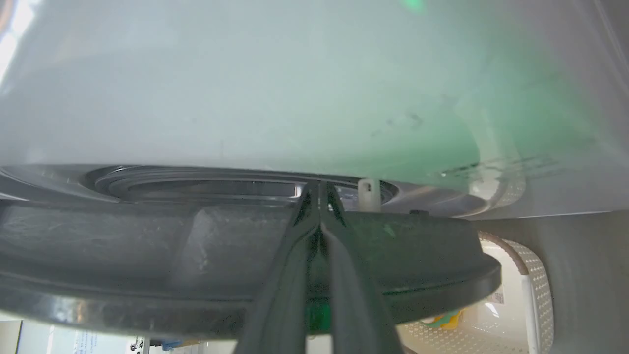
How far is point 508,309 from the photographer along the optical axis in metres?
0.436

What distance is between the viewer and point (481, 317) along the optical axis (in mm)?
470

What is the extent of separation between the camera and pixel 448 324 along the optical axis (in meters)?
0.498

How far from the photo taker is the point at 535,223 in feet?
1.367

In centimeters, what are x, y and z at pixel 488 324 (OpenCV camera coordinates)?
(34.9, 29.7, 45.9)

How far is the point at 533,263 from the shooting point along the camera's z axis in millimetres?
366

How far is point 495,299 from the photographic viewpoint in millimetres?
453

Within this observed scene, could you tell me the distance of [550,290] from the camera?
39.0 cm

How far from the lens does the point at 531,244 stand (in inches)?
16.56

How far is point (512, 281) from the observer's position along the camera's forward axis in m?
0.432

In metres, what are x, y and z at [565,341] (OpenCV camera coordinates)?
(0.417, 0.276, 0.364)
